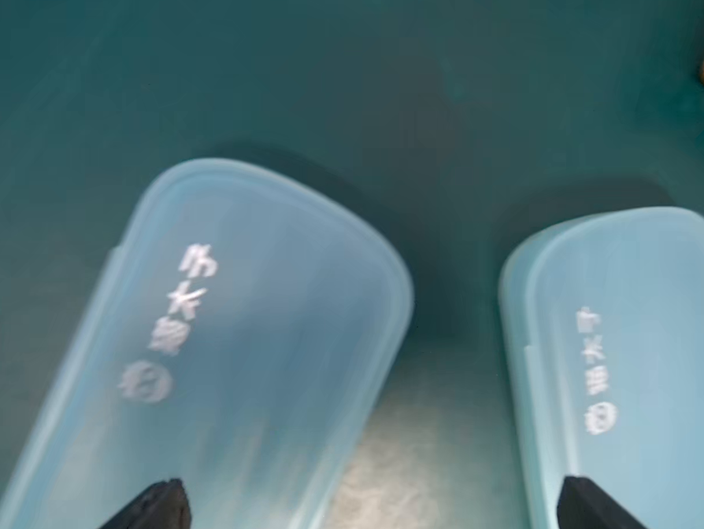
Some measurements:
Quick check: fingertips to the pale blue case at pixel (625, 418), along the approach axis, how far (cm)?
2.7 cm
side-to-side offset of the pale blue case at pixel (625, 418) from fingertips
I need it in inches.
right 3.2 in
